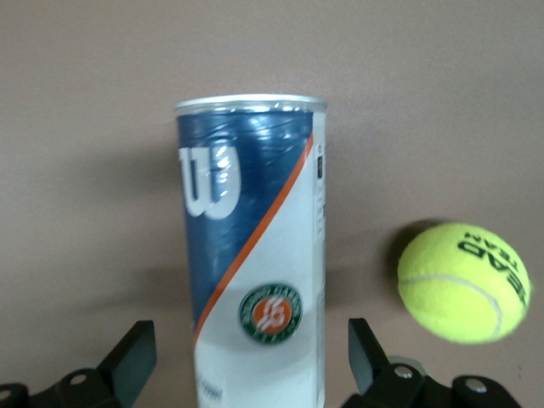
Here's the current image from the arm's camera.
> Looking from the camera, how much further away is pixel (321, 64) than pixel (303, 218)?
approximately 2.1 in
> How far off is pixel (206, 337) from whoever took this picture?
approximately 6.1 in
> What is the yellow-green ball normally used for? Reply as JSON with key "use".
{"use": "playing tennis"}
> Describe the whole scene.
A cylindrical can with a blue and white label, an orange stripe and a round green and orange logo lies between two black gripper fingers. To its right is a bright yellow-green ball with dark lettering. Both are on a plain greyish-beige surface.
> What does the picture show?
A blue and white tennis ball can and a yellow-green tennis ball on a plain surface, with black gripper fingers at the bottom edge.
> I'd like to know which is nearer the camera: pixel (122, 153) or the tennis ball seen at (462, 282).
the tennis ball seen at (462, 282)
